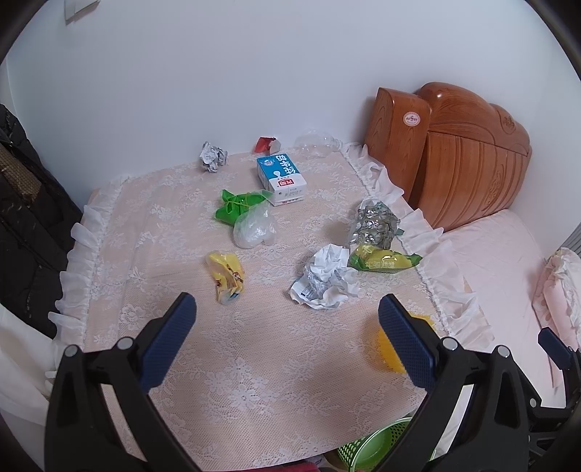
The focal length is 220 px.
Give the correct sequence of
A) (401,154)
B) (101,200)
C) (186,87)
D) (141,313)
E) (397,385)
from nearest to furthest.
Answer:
(397,385) < (141,313) < (186,87) < (101,200) < (401,154)

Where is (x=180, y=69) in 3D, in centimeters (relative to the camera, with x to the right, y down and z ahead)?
(-20.6, -32.5, 30.9)

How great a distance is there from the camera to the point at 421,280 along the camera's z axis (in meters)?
0.315

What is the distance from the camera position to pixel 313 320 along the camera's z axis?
11.00 inches

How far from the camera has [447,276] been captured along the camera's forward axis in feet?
1.007

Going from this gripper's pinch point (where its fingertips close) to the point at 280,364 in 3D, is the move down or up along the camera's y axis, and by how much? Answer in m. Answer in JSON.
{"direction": "down", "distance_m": 0.121}

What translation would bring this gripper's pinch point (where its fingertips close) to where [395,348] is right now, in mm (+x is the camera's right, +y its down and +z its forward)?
(51, 17, -45)

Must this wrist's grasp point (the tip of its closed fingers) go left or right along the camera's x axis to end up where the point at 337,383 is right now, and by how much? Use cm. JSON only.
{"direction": "right", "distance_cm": 6.3}

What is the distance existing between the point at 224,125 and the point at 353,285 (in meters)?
0.419

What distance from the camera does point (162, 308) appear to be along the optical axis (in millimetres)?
276

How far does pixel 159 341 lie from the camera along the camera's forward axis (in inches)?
2.75

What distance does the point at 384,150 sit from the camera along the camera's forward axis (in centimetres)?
47.3

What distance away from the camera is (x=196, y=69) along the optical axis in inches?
12.65

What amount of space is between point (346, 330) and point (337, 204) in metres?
0.238

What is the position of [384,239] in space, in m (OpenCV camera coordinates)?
(0.162, 0.005, 0.345)

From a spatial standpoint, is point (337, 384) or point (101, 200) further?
point (101, 200)

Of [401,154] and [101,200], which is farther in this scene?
[401,154]

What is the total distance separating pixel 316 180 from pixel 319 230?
0.440ft

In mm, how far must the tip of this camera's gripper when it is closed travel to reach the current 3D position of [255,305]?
174

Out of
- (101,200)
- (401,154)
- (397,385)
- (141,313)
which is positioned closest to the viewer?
(397,385)

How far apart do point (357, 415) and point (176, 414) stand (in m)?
0.221

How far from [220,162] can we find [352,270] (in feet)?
1.193

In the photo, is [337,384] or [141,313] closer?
[337,384]

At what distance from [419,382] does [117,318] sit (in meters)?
0.369

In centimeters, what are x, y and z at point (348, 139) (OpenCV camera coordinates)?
(16.9, -26.3, 55.2)

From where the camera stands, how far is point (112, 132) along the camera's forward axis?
346 mm

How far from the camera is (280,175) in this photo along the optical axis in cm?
39.9
